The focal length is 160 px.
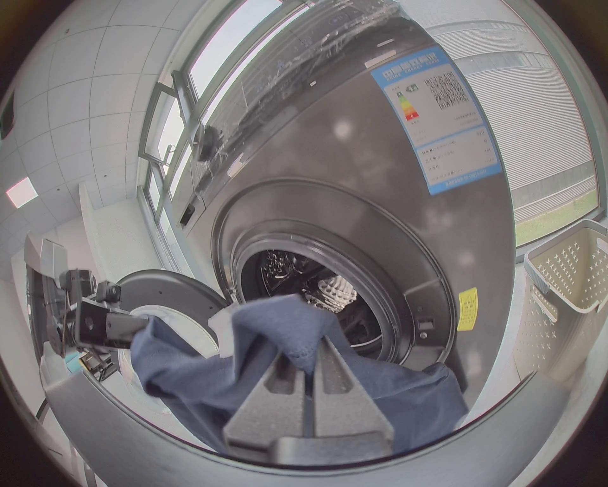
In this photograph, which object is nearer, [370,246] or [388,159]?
[388,159]

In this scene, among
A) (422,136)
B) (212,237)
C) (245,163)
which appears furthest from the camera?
(212,237)

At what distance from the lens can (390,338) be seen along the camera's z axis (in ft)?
0.58

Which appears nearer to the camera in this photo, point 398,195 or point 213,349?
point 398,195

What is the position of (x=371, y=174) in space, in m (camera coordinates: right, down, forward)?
(0.055, -0.056, 0.124)

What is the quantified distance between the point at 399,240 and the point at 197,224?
36.7 centimetres

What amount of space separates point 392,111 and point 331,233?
0.13m

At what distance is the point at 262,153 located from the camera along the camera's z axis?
0.17 meters

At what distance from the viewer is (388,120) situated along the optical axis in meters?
0.10

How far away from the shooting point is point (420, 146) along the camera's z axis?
0.10 metres

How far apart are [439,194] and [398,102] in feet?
0.25

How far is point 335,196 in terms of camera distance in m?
0.15

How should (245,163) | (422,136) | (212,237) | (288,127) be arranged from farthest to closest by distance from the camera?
(212,237), (245,163), (288,127), (422,136)

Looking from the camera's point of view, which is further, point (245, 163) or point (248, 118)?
point (245, 163)

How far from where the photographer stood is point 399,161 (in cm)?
10.9

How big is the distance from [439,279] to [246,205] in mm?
245

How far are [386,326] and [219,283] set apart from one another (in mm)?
366

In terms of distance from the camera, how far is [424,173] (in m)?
0.10

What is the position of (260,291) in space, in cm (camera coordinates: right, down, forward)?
(-10.8, 12.0, 38.6)

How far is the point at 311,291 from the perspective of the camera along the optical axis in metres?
0.62

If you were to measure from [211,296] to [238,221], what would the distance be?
21.8cm

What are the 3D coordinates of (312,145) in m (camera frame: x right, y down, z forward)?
(0.007, -0.090, 0.138)

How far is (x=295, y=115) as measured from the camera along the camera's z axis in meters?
0.13
